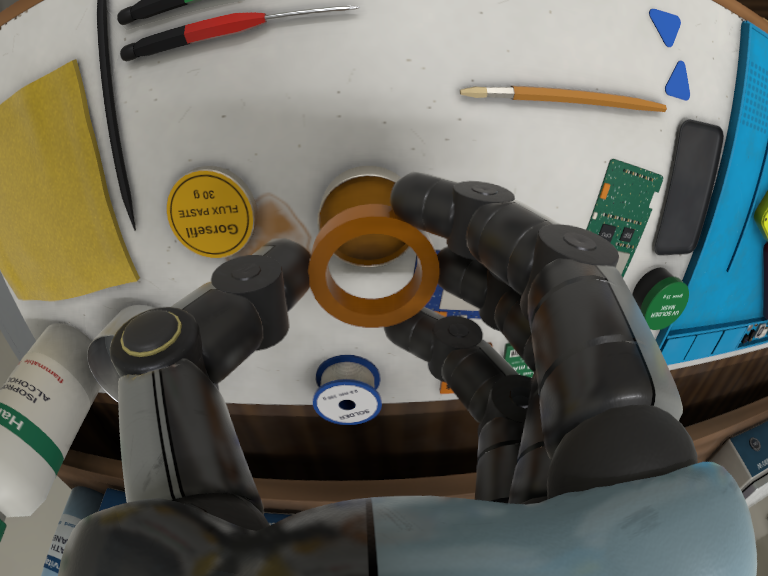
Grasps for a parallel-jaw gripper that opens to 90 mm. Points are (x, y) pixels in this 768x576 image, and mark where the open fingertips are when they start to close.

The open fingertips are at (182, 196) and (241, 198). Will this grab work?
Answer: No

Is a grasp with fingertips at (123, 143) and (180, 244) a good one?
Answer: No

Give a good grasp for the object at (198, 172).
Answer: [[165, 166], [260, 255]]

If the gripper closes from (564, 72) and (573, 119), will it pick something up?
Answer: Yes

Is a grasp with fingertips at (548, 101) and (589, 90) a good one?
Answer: No

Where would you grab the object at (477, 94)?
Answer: [[572, 122], [575, 69]]

